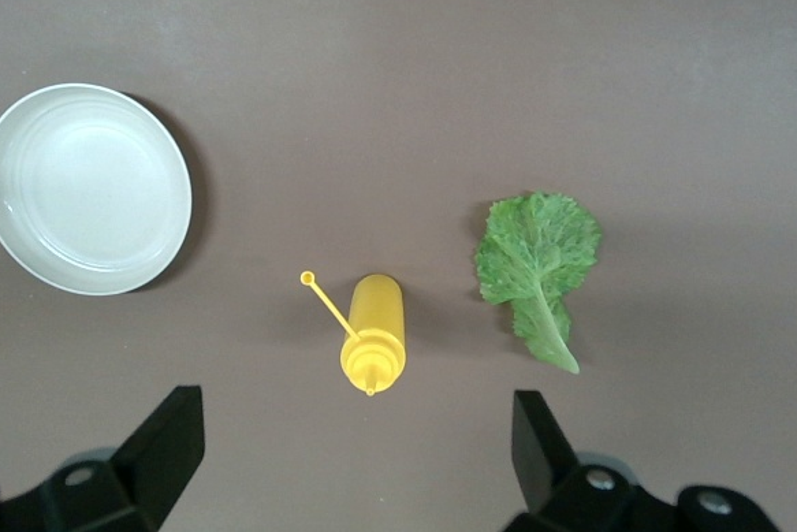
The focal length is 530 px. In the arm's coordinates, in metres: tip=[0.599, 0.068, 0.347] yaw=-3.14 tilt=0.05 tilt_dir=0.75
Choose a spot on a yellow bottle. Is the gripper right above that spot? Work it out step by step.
Yellow bottle: pixel (373, 349)
Going straight down, the gripper lands at: (395, 217)
Error right in the image ≈ -0.012 m
Error up in the image ≈ -0.071 m
Image right, in the arm's axes = (cos(yaw), sin(yaw)) = (cos(-3.14), sin(-3.14)) = (-1.000, -0.002)
Image up, in the arm's axes = (-sin(yaw), cos(yaw)) = (0.002, -1.000)
Move = error right × image right + error up × image up = -0.012 × (-1.000, -0.002) + (-0.071) × (0.002, -1.000) = (0.012, 0.071) m
Goal = tip + move = (0.599, 0.068) + (0.012, 0.071) = (0.611, 0.139) m
Distance to move = √(0.012² + 0.071²) = 0.072 m
Lined up (within 0.02 m)? 0.072 ≥ 0.02, so no
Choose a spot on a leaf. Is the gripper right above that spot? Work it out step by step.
Leaf: pixel (537, 246)
Going straight down, the gripper lands at: (395, 217)
Error right in the image ≈ 0.133 m
Error up in the image ≈ -0.025 m
Image right, in the arm's axes = (cos(yaw), sin(yaw)) = (cos(-3.14), sin(-3.14)) = (-1.000, -0.002)
Image up, in the arm's axes = (-sin(yaw), cos(yaw)) = (0.002, -1.000)
Move = error right × image right + error up × image up = 0.133 × (-1.000, -0.002) + (-0.025) × (0.002, -1.000) = (-0.133, 0.025) m
Goal = tip + move = (0.599, 0.068) + (-0.133, 0.025) = (0.466, 0.093) m
Distance to move = √((-0.133)² + 0.025²) = 0.135 m
Lined up (within 0.02 m)? 0.135 ≥ 0.02, so no
